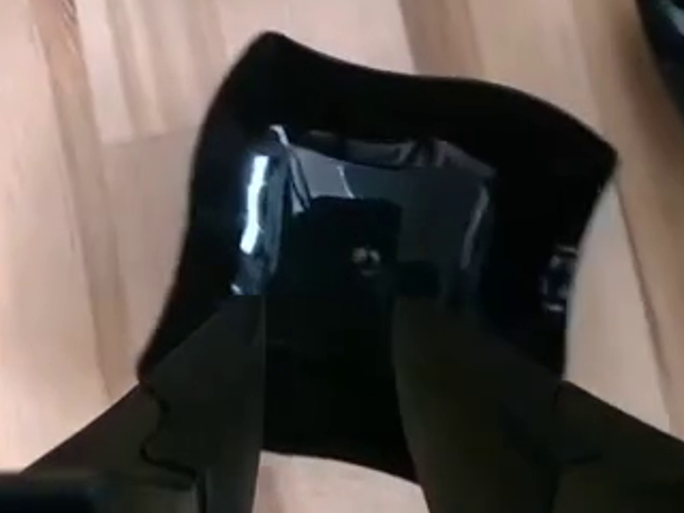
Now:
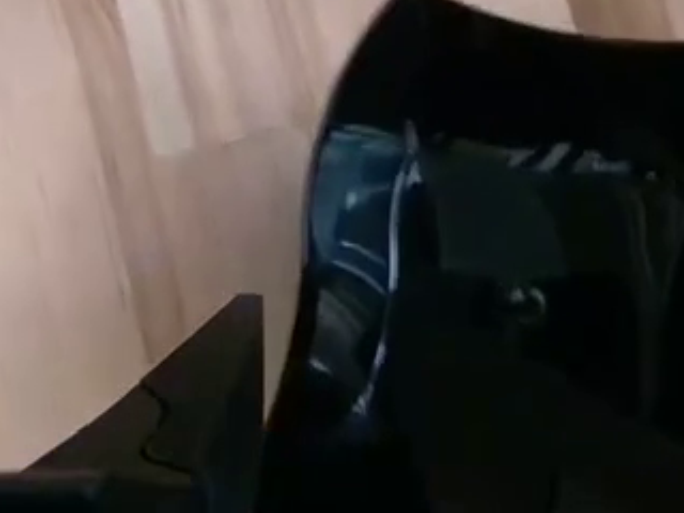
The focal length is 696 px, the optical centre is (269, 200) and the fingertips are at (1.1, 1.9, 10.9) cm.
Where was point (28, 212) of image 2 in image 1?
[6, 181]
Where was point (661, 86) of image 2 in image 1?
[438, 104]
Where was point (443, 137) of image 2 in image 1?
[308, 138]
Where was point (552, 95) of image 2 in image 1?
[369, 112]
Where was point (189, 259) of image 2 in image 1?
[124, 220]
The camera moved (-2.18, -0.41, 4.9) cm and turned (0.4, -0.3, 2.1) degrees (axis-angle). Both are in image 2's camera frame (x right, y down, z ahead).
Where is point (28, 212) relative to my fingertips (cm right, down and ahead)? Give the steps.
Match in image 1: (6, 181)
Lens distortion: small
With the camera's turn undone = (6, 181) rotated by (-0.4, 0.3, -2.1) degrees = (10, 195)
Parallax in x = 10 − 28 = -18 px
Pixels from centre = 10 − 269 = -259 px
Depth = (focal length × move right − pixels from centre × move ahead) / parallax = (696 × (-2.18) − (-259) × 4.9) / (-18) = (-1517.28 − (-1269.1)) / (-18) = -248.18 / (-18) = 13.8 cm
Right of the camera = (x − centre x) × depth / focal length = (28 − 269) × 13.8 / 696 = -4.8 cm
Down from the camera = (y − centre y) × depth / focal length = (212 − 200) × 13.8 / 696 = 0.2 cm
From the fingertips = (right, down, depth) − fingertips = (-4.8, 0.2, 13.8) − (1.1, 1.9, 10.9) = (-5.9, -1.7, 2.9) cm
Between the fingers? no
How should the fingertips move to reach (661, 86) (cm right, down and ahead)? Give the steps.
Match in image 1: (438, 104)
Lens distortion: small
With the camera's turn undone = (438, 104) rotated by (-0.4, 0.3, -2.1) degrees = (438, 103)
Parallax in x = 438 − 661 = -223 px
Pixels from centre = 438 − 269 = 169 px
Depth = (focal length × move right − pixels from centre × move ahead) / parallax = (696 × (-2.18) − 169 × 4.9) / (-223) = (-1517.28 − 828.1) / (-223) = -2345.38 / (-223) = 10.5 cm
Right of the camera = (x − centre x) × depth / focal length = (661 − 269) × 10.5 / 696 = 5.9 cm
Down from the camera = (y − centre y) × depth / focal length = (86 − 200) × 10.5 / 696 = -1.7 cm
From the fingertips = (right, down, depth) − fingertips = (5.9, -1.7, 10.5) − (1.1, 1.9, 10.9) = (4.8, -3.6, -0.4) cm
Between the fingers? no
